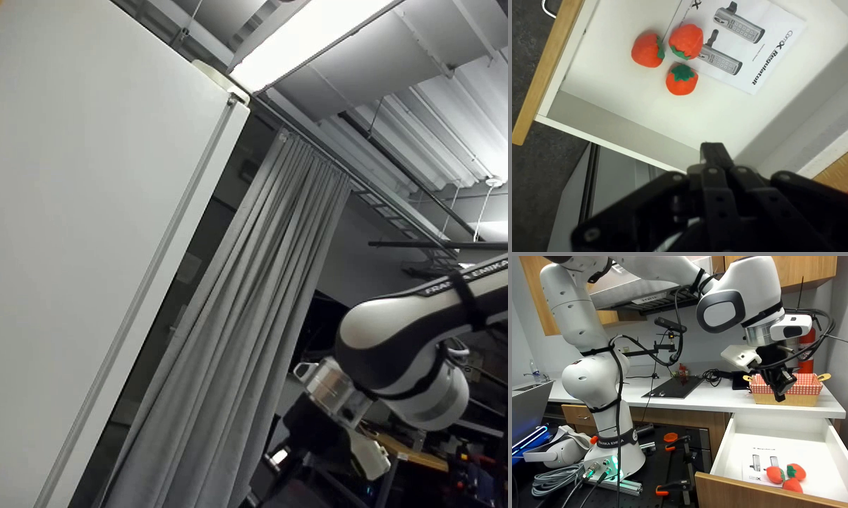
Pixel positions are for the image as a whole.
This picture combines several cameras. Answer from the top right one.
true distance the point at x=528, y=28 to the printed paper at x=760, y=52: 991 mm
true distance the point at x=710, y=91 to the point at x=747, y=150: 183 mm
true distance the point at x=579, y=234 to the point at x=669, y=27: 385 mm
